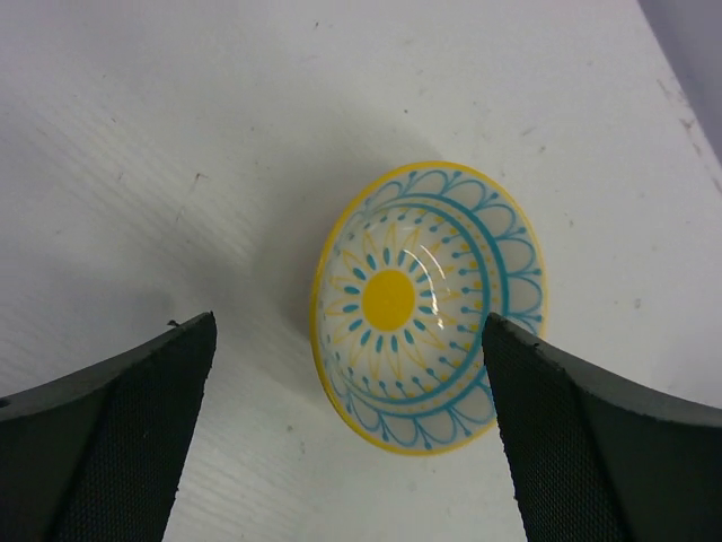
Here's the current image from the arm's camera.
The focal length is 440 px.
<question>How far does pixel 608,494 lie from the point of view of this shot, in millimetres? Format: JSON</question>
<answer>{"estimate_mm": 73}</answer>
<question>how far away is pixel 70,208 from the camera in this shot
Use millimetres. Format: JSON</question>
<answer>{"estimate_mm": 167}</answer>
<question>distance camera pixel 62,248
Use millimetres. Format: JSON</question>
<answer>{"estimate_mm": 166}</answer>
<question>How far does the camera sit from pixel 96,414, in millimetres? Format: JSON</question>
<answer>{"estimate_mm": 86}</answer>
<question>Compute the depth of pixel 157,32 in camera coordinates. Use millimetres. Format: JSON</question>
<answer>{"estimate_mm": 178}</answer>
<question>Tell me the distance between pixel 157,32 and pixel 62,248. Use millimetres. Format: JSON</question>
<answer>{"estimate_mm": 95}</answer>
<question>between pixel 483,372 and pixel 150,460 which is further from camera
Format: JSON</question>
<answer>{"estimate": "pixel 483,372"}</answer>
